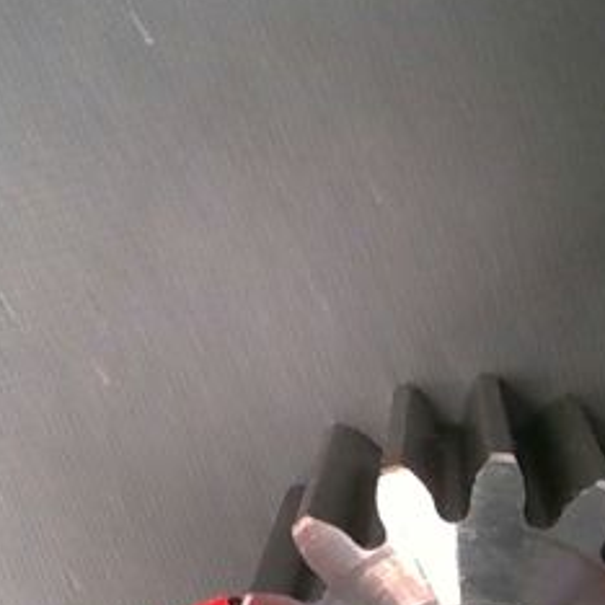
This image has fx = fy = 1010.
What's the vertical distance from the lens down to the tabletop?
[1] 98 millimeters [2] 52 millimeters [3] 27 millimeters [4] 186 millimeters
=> [1] 98 millimeters
